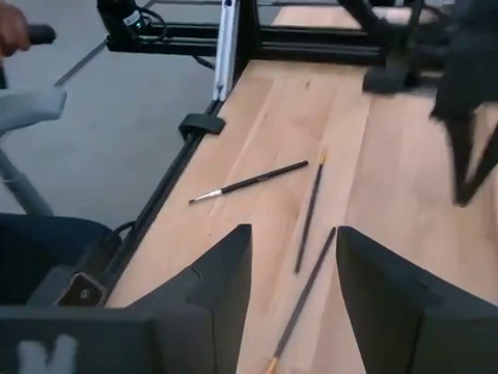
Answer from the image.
* **tool tip to the thin black paintbrush at (x=324, y=155) along axis:** 28.4 cm
* **the thin black paintbrush at (x=324, y=155) sideways distance from gripper:** 5.5 cm to the right
